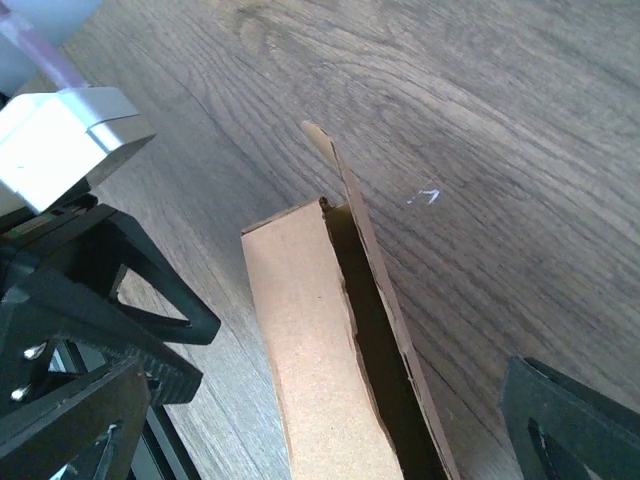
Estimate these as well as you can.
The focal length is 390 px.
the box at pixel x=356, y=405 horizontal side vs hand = right
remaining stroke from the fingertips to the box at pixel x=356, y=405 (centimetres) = 5
